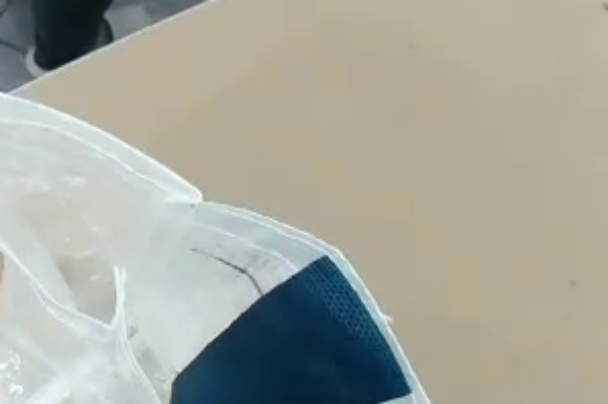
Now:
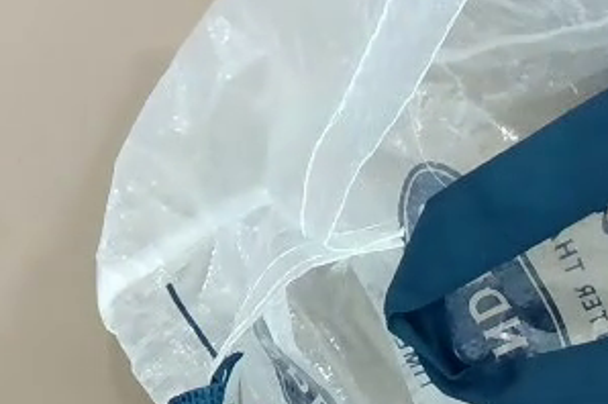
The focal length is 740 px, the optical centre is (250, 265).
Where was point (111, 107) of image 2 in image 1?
out of view
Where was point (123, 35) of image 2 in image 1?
out of view
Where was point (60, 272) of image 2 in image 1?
out of view
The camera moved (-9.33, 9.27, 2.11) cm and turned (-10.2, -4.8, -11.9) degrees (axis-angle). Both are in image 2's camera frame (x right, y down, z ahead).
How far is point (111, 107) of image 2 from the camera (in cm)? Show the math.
In image 1: out of view, so can't triangulate
Depth: about 36.4 cm
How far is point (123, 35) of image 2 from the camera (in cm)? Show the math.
In image 1: out of view, so can't triangulate
Depth: about 36.5 cm
